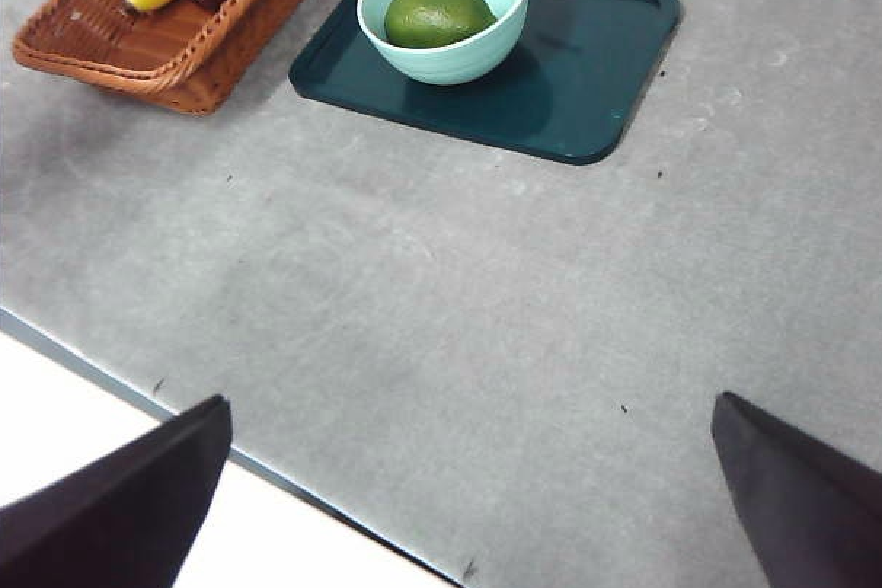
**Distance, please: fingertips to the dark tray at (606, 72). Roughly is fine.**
The gap is 0.37 m.

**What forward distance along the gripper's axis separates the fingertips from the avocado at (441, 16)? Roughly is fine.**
0.37 m ahead.

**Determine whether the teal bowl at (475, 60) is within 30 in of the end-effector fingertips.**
yes

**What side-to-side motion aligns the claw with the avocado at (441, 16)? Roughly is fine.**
Roughly 0.02 m to the left for the avocado at (441, 16).

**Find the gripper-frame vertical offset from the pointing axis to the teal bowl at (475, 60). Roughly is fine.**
The up/down offset of the teal bowl at (475, 60) from the tool axis, in the tool frame, is 0.04 m up.

